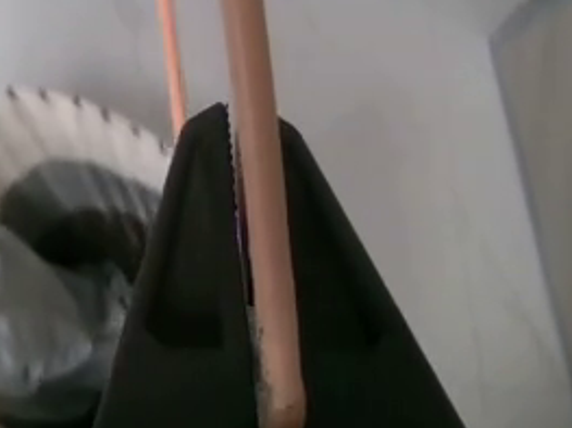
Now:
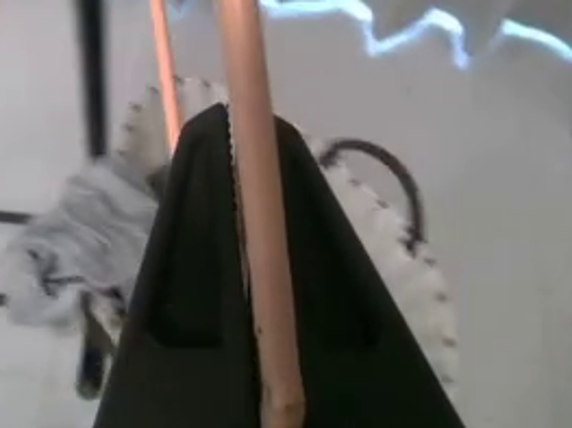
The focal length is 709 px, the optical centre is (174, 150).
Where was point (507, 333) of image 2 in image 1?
[426, 274]
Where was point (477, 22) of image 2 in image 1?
out of view
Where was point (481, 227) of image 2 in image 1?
[395, 162]
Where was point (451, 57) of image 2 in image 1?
out of view
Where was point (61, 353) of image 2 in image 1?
out of view
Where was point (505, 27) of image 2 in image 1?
out of view
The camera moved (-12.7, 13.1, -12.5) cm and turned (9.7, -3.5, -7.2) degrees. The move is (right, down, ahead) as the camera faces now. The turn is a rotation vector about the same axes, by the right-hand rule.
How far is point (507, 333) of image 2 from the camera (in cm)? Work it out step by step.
Same point in image 1: (426, 274)
Lens distortion: small
Corrected for the turn = (426, 274) rotated by (-9.7, 3.5, 7.2) degrees = (463, 444)
Parallax in y = 444 - 333 = 111 px
Pixels from centre = 444 - 150 = 294 px
Depth = (focal length · move down - pixels from centre · move ahead) / parallax = (709 · 13.1 - 294 · (-12.5)) / 111 = (9287.9 - (-3675)) / 111 = 12962.9 / 111 = 116.8 cm
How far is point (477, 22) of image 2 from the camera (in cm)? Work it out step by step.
Same point in image 1: out of view, so can't triangulate
Depth ≈ 139.8 cm
